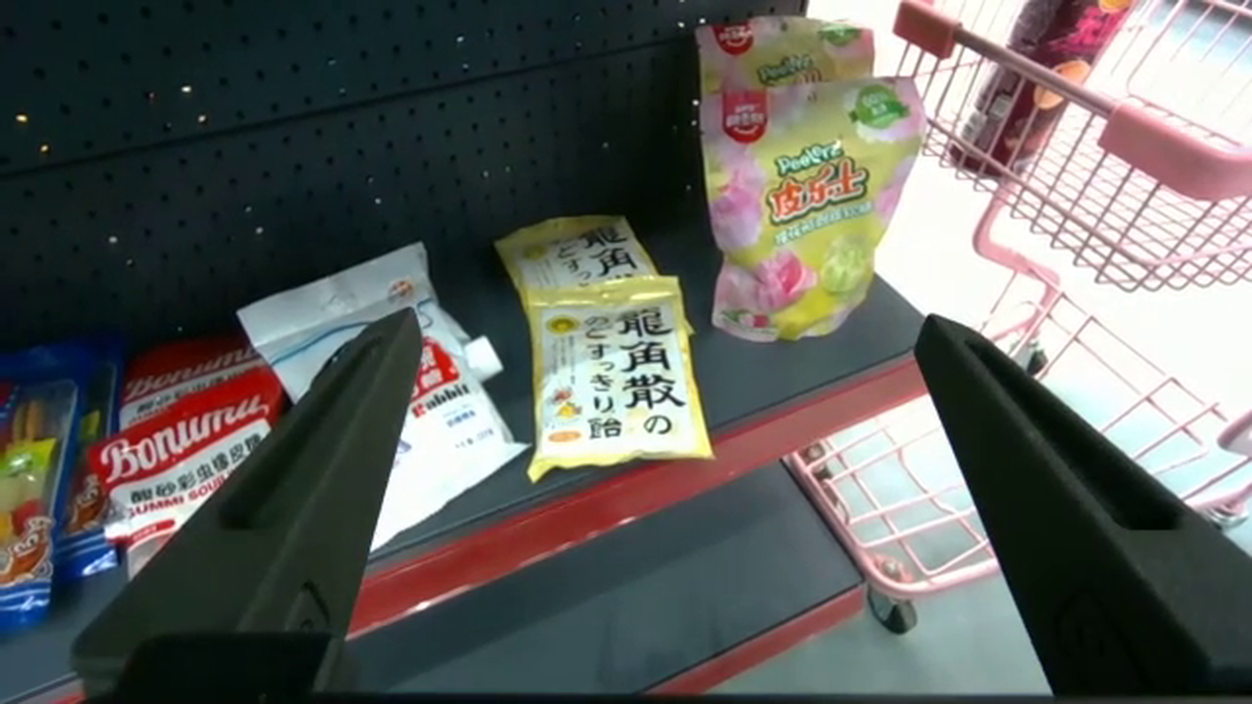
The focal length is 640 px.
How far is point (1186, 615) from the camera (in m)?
0.068
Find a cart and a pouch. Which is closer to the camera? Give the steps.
Cart: at (1155, 147), depth ≈ 38.6 cm
Pouch: at (803, 176), depth ≈ 47.0 cm
Compare the depths: 38.6 < 47.0
Answer: cart
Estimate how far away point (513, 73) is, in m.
0.528
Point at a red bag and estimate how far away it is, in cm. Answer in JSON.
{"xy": [175, 460], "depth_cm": 42.1}
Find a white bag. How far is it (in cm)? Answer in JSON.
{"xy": [447, 446], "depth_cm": 44.5}
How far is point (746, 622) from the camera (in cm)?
77.2
